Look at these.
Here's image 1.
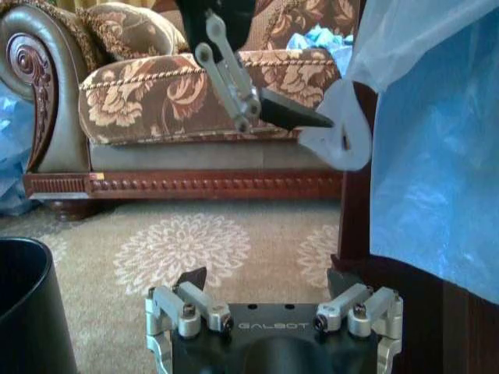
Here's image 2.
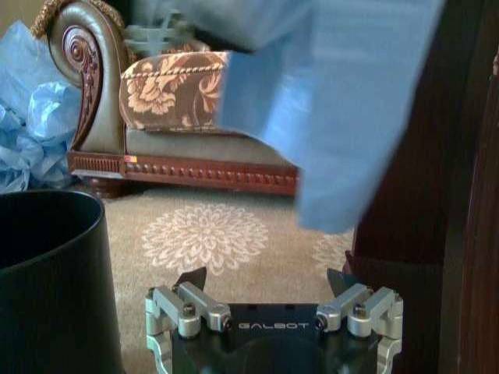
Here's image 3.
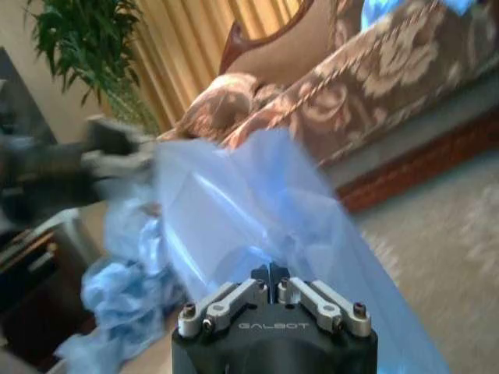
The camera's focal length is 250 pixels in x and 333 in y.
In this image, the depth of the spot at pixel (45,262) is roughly 1.860 m.
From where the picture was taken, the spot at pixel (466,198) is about 0.760 m away.
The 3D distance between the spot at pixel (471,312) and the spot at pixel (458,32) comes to 0.508 m.
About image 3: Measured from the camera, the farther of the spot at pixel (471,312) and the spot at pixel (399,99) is the spot at pixel (399,99).
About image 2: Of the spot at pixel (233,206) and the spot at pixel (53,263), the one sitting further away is the spot at pixel (233,206).
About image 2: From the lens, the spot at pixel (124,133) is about 1.045 m away.
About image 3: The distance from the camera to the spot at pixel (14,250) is 1.759 m.
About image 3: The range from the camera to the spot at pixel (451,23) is 0.638 m.
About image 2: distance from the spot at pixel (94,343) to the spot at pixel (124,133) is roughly 0.868 m
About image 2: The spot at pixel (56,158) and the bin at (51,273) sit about 1.160 m from each other.
